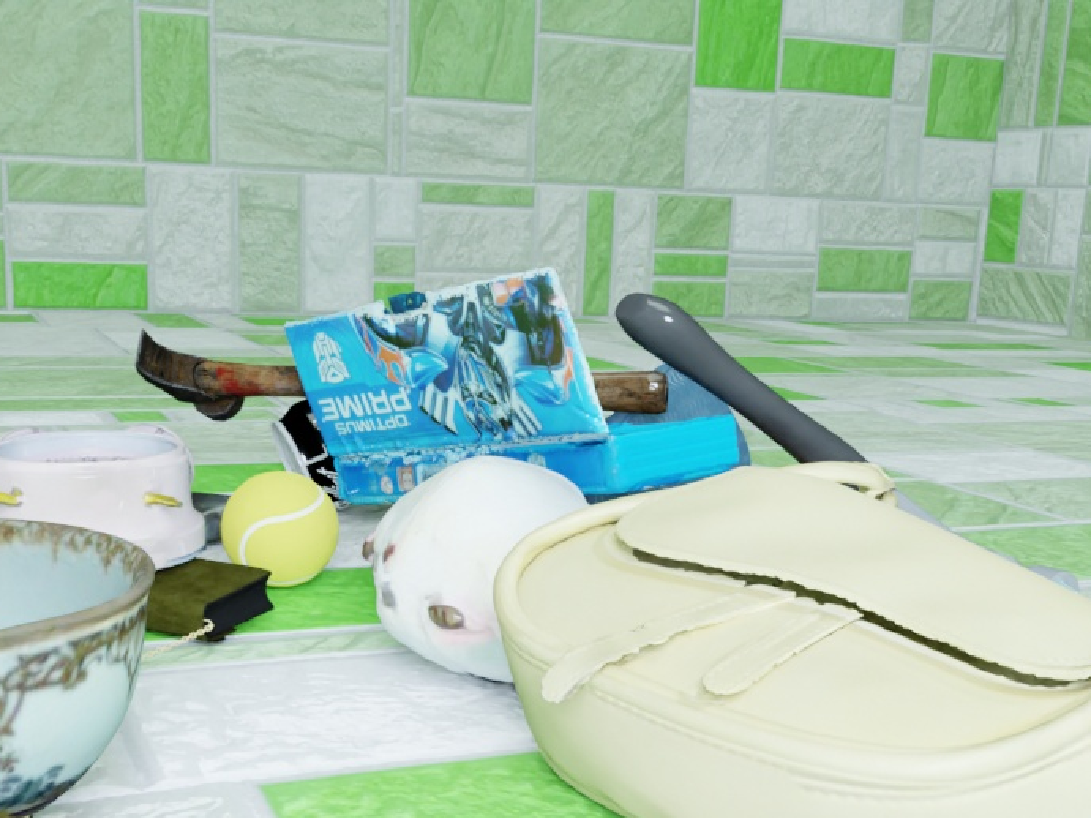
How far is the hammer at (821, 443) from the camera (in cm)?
77.7
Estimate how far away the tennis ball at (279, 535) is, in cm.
81.3
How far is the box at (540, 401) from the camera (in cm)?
78.1
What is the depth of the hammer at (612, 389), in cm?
90.4
